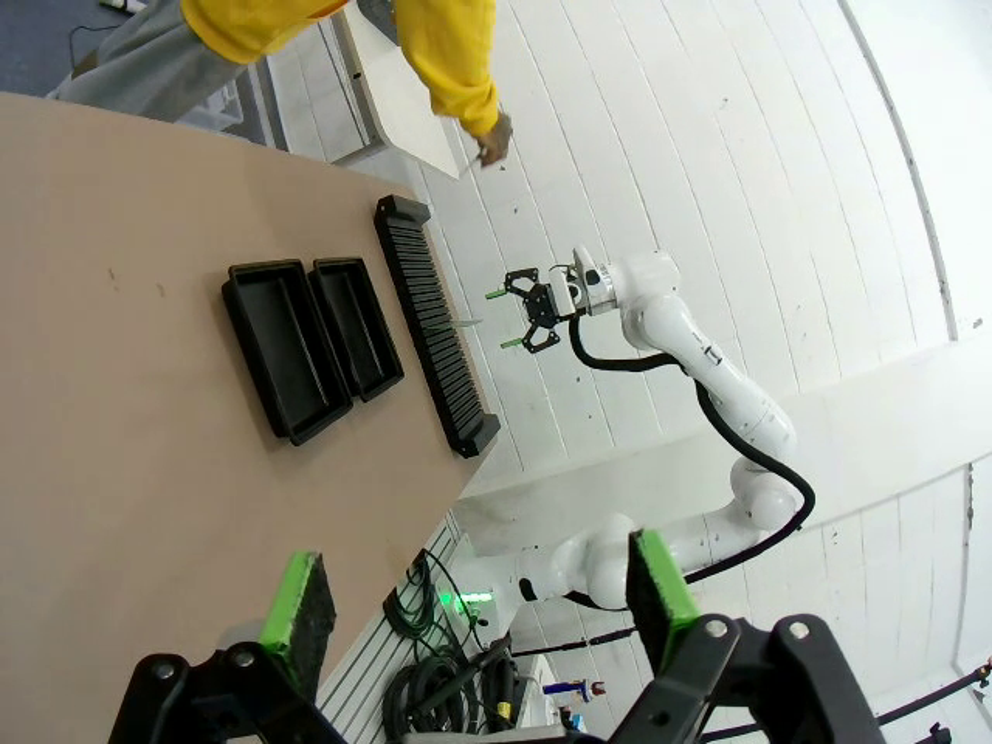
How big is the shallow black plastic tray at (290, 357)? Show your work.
True size ≈ 19.2 cm
Edges: (256, 264), (318, 432)
Size in the image = √((318 - 256)² + (432 - 264)²) = 179 px
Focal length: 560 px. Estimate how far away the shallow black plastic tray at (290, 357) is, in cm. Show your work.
Depth = focal length · true size / size in the image = 560 · 19.2 / 179 = 60.1 cm
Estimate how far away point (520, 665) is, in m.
1.323
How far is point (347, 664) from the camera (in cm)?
74.7
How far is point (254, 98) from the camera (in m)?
2.084
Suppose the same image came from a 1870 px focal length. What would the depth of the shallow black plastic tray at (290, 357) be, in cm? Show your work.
Depth = focal length · true size / size in the image = 1870 · 19.2 / 179 = 200.6 cm
